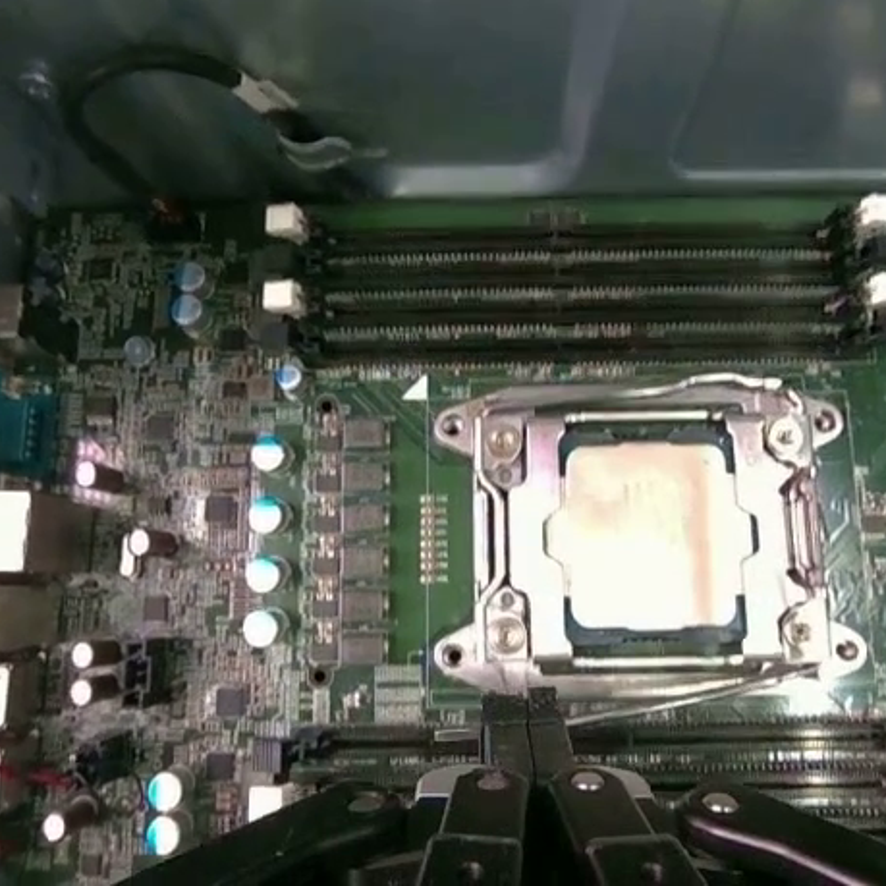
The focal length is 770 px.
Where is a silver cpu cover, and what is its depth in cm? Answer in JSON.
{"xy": [649, 529], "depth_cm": 18.1}
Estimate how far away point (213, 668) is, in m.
0.183
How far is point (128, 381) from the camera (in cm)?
19.8
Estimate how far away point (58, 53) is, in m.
0.150
